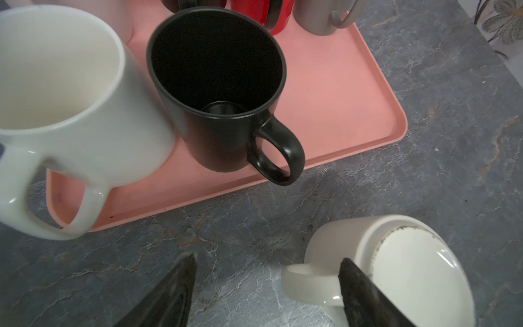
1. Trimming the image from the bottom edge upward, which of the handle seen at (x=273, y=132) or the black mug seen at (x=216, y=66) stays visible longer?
the black mug
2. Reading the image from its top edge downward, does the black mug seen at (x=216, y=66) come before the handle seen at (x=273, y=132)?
yes
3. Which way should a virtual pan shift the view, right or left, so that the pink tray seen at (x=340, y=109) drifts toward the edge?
left
